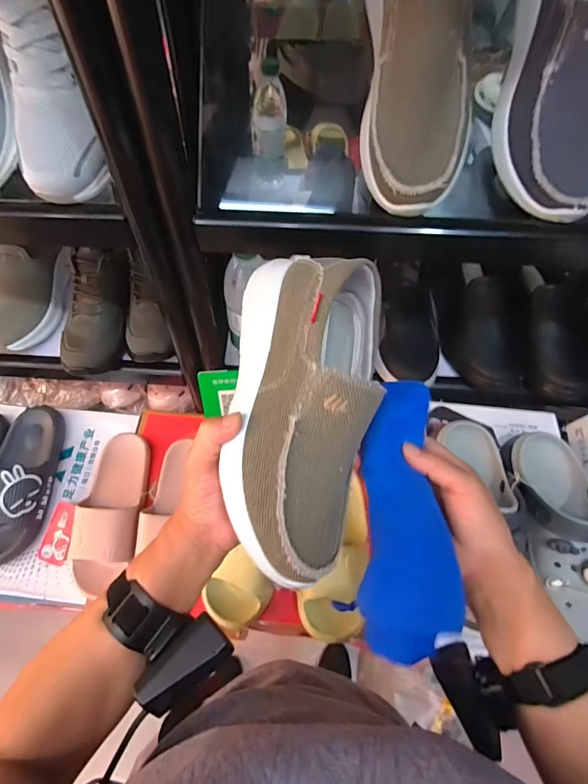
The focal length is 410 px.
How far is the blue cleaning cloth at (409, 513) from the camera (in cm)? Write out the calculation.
Opposite edges: (411, 382), (411, 665)
Actual size across the view: about 22.7 cm
Size in the image = 665 - 382 = 283 px
Depth = focal length * actual size / size in the image = 410 * 22.7 / 283 = 32.9 cm
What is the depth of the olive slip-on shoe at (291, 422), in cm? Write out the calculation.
Opposite edges: (329, 258), (281, 587)
Actual size across the view: about 26.2 cm
Size in the image = sqrt((329 - 281)^2 + (587 - 258)^2) = 332 px
Depth = focal length * actual size / size in the image = 410 * 26.2 / 332 = 32.4 cm
